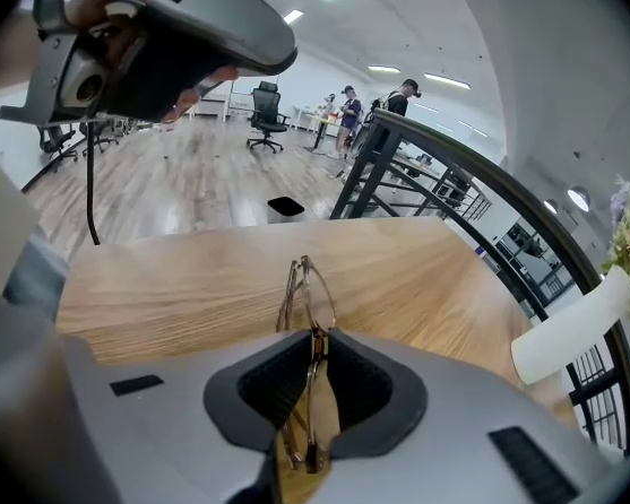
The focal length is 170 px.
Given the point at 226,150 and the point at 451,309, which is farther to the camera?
the point at 226,150

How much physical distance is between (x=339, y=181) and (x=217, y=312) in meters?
2.82

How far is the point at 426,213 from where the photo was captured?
220.6cm

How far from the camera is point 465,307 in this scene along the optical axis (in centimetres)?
21.1

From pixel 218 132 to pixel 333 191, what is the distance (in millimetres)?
2758

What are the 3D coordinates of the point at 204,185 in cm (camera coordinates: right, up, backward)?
(-113.2, 66.4, -149.9)

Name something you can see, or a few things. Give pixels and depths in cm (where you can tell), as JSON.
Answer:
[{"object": "thin gold-framed glasses", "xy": [308, 290]}, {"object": "wooden table", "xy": [182, 288], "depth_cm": 12.1}]

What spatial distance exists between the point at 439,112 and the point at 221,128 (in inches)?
211.68

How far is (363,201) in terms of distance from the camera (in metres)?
0.94

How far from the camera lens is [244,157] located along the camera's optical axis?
222.2 centimetres

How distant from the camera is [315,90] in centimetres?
380.7

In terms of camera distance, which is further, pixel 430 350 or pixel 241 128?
pixel 241 128

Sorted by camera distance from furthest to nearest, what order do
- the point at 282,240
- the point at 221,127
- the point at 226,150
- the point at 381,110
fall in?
1. the point at 221,127
2. the point at 226,150
3. the point at 381,110
4. the point at 282,240

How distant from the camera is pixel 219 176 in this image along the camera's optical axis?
1.69 meters

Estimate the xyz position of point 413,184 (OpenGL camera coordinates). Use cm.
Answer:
(43.7, 29.8, -66.0)

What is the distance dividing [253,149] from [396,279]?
10.293 feet

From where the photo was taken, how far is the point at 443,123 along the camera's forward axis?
3.07 m

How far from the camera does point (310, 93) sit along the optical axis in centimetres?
383.7
